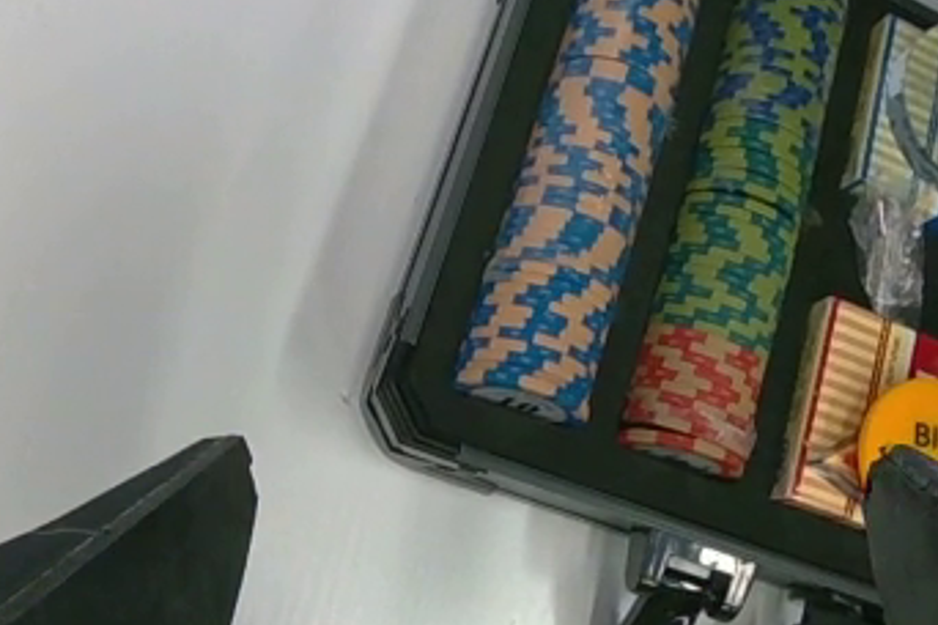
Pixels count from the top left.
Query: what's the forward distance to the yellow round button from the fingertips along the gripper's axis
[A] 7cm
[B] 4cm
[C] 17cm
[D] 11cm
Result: [D] 11cm
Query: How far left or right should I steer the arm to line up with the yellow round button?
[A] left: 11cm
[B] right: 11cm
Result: [B] right: 11cm
